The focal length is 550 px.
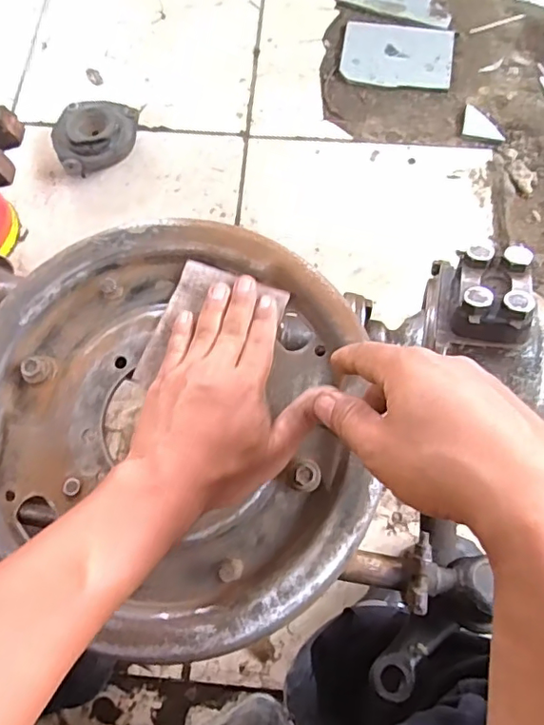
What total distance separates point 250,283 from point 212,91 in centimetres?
64.6

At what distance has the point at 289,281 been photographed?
1.299ft

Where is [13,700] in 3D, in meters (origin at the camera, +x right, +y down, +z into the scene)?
(-0.116, 0.152, 0.246)

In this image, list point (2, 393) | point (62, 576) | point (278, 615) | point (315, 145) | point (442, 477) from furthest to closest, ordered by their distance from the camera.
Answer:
point (315, 145) → point (2, 393) → point (278, 615) → point (62, 576) → point (442, 477)

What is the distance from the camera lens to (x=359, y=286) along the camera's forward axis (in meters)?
0.807

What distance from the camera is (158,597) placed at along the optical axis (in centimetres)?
36.2

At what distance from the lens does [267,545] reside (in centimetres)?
36.9

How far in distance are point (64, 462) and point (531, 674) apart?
307 mm

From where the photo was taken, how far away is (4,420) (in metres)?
0.393

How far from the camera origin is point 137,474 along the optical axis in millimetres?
304

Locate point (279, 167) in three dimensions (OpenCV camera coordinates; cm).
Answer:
(1.1, -30.8, 86.4)

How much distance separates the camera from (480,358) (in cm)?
37.2

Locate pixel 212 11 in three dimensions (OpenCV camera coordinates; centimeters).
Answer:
(-10.3, -60.5, 94.4)

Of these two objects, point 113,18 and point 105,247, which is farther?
point 113,18

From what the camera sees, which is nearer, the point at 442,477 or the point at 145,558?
the point at 442,477

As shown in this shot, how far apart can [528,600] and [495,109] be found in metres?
0.892

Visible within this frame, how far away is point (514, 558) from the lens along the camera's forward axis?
0.194 metres

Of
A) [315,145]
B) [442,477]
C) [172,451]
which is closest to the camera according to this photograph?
[442,477]

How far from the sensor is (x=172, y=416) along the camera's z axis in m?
0.331

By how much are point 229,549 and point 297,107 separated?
75.5 centimetres

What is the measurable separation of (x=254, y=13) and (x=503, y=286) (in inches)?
31.94

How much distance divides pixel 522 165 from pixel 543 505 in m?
0.810
